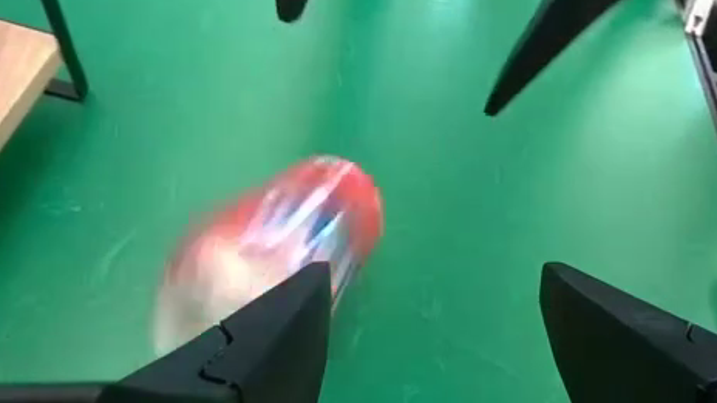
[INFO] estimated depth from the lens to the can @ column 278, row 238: 190 millimetres
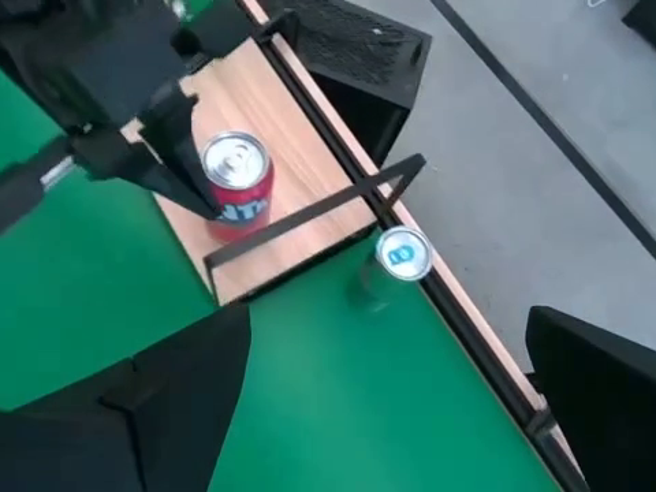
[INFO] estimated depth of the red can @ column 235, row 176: 355 millimetres
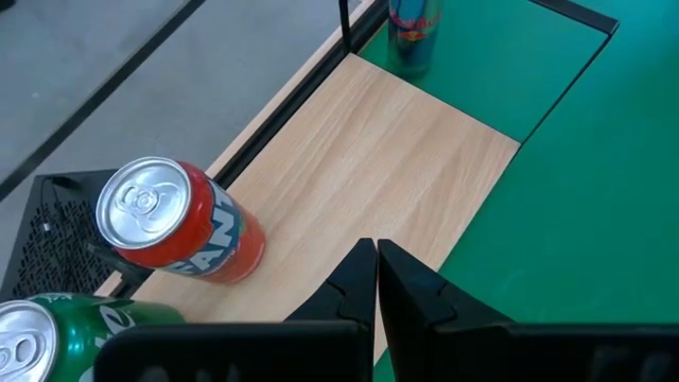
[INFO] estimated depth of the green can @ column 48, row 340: 168 millimetres
